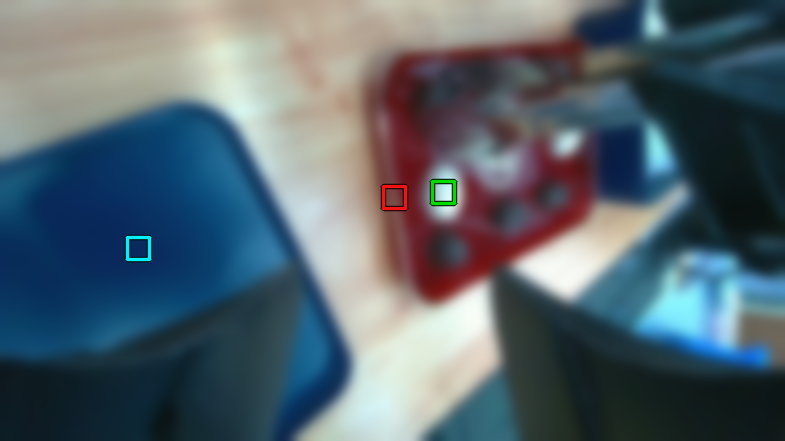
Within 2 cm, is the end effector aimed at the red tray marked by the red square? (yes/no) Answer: No
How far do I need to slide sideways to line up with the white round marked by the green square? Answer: 3 cm to the right
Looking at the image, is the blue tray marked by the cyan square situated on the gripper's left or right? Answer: Left
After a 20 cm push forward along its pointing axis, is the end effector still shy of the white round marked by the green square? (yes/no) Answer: No
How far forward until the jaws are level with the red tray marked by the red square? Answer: 9 cm
